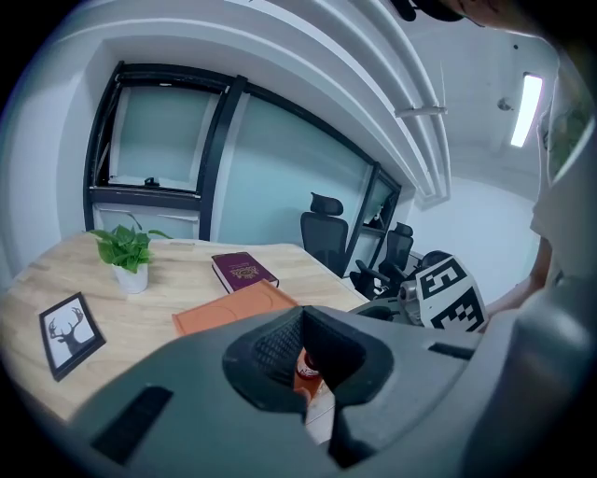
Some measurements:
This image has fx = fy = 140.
(1) How far off is the spot at <356, 153> from the spot at <195, 194> in cm?
Solution: roughly 157.7 cm
(2) Which object has the greater depth, the spot at <356, 153> or the spot at <224, 285>?
Solution: the spot at <356, 153>
(3) Estimate the distance between the camera and the spot at <286, 193>. Use cm.
Solution: roughly 118.8 cm
(4) Judging from the image, how far is the spot at <286, 193> from the spot at <311, 195> in cm?
Solution: roughly 26.2 cm
(5) Would you say the spot at <311, 195> is behind the spot at <195, 194>, depth-wise, from the camera's view? (yes/no)
Solution: yes
(6) Which is nearer in depth, the spot at <285, 186> or the spot at <293, 343>?
Solution: the spot at <293, 343>
